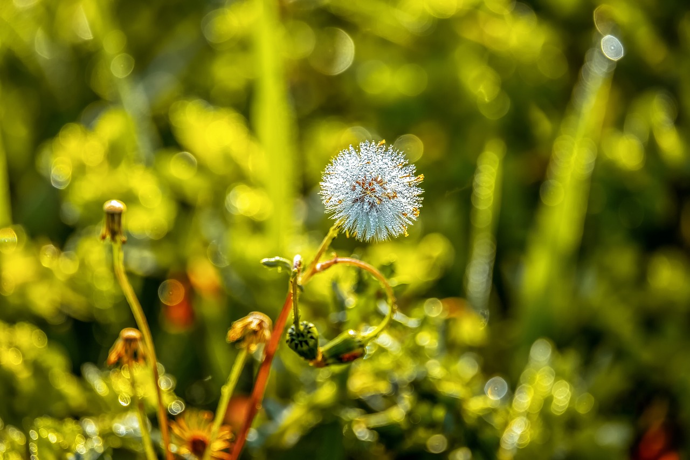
Q: open gripper how much for the curved stem near (262, 377)?
A: 0.3 cm
Q: Estimate the white dandelion puff's real width, not how big it looks in the image.
A: 2.7 cm
Q: Check whether the orange flower near (199, 435) measures more than 3 cm from side to side.
a) Yes
b) No
A: b
Q: Give me the depth of the curved stem near (262, 377).
a) 30.5 cm
b) 62.9 cm
c) 130.0 cm
A: a
